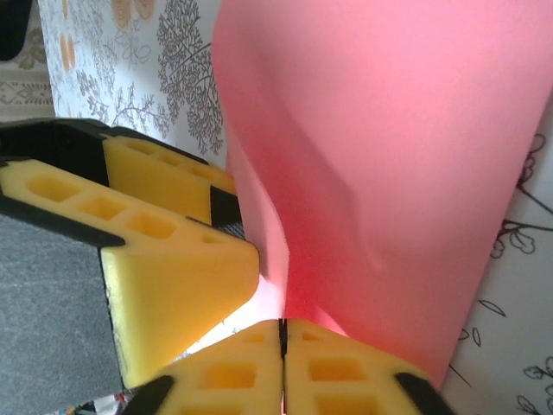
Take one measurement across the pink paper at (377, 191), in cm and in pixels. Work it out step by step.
True size: about 6.8 cm
Opposite edges: (238, 191), (511, 191)
Size in the image = 511 - 238 = 273 px
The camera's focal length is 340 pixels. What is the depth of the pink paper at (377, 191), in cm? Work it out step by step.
Distance = focal length * true size / size in the image = 340 * 6.8 / 273 = 8.5 cm
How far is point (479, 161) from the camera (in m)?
0.063
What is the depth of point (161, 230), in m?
0.084
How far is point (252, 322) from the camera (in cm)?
14.0
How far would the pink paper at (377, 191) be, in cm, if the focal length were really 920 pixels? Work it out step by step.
Distance = focal length * true size / size in the image = 920 * 6.8 / 273 = 22.9 cm
